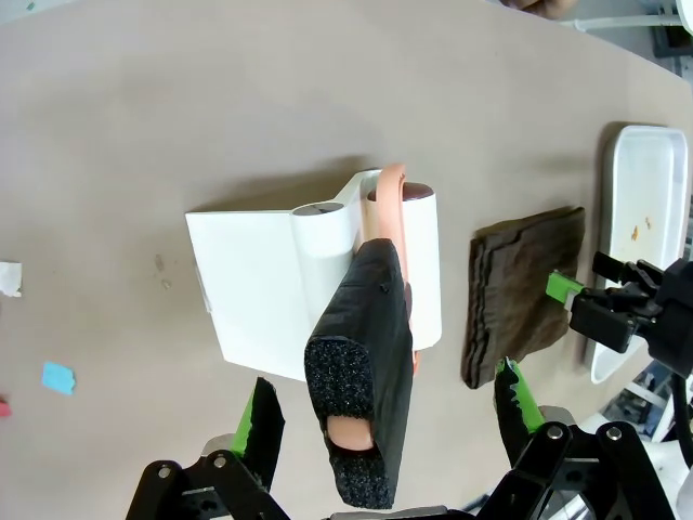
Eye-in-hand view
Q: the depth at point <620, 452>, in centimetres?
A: 7.7 centimetres
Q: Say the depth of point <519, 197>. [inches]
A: 13.3 inches
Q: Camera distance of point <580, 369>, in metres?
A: 0.508 metres
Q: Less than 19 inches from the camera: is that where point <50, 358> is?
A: Yep
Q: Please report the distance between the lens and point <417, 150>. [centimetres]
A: 27.6 centimetres
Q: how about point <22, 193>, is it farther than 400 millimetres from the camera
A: Nope
